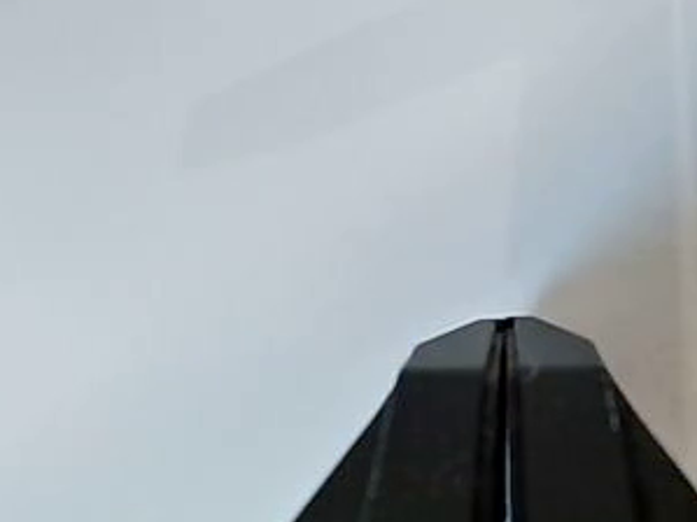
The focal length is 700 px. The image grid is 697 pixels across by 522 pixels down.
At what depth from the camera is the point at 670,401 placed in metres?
0.084

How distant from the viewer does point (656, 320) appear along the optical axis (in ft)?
0.300

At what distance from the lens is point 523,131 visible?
0.123 metres

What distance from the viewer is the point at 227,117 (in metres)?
0.173

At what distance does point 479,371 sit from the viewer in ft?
0.266

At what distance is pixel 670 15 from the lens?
0.115 meters

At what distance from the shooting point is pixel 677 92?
4.21 inches

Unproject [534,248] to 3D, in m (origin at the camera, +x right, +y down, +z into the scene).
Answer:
(0.030, -0.002, 0.110)

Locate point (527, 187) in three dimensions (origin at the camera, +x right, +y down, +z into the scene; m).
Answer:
(0.030, -0.013, 0.117)

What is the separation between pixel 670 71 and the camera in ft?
0.361

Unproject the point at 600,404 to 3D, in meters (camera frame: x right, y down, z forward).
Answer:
(0.027, 0.016, 0.072)

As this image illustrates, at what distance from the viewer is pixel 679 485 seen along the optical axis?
2.42 inches
